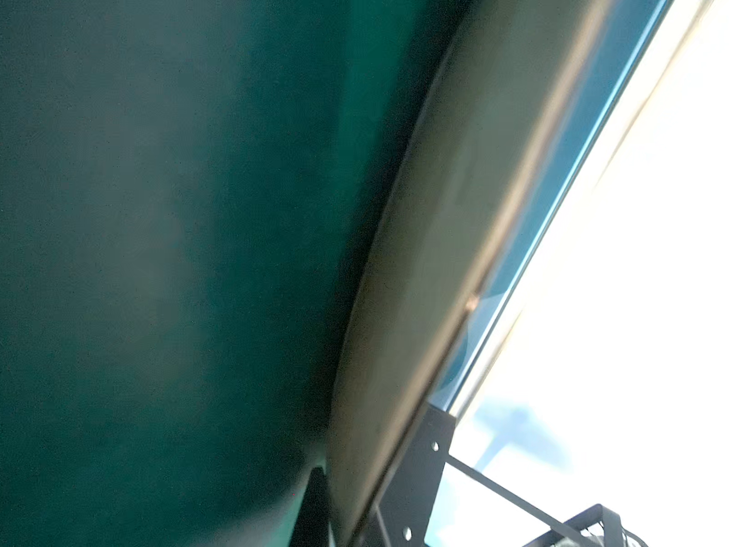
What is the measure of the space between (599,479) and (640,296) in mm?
274

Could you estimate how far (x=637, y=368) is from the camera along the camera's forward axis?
375 mm

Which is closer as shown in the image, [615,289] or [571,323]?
[615,289]

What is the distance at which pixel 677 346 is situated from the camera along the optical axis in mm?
351

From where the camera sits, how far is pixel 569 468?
1.521ft

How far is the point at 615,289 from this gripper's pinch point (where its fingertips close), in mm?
384

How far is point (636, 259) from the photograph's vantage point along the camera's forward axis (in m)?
0.340

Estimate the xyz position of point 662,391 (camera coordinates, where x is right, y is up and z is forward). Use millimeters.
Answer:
(332, -125, 373)

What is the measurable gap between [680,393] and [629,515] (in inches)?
8.54

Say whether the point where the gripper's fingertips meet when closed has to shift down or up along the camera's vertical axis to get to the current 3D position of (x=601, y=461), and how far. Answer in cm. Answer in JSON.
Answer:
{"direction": "down", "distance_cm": 18.2}

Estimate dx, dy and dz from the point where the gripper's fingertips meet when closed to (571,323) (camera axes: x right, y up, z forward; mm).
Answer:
(251, 2, 297)

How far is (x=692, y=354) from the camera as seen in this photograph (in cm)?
34.9

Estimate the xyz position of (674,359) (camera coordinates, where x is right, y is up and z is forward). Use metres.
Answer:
(0.326, -0.087, 0.357)

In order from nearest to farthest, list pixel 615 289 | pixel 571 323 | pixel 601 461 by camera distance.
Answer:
1. pixel 615 289
2. pixel 571 323
3. pixel 601 461

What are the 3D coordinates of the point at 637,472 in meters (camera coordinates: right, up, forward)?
(0.355, -0.244, 0.421)

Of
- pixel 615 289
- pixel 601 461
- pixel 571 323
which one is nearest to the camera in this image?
pixel 615 289

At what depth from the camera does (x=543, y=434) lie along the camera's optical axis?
460mm

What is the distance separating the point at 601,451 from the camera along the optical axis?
432 millimetres

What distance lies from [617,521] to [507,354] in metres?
0.188

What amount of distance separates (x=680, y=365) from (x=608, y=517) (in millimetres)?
169

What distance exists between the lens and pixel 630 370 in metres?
0.378

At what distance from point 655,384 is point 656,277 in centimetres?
12.4

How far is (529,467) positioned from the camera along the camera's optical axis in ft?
1.626

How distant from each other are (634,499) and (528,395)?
19.2 centimetres

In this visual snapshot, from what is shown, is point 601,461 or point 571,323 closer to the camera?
point 571,323
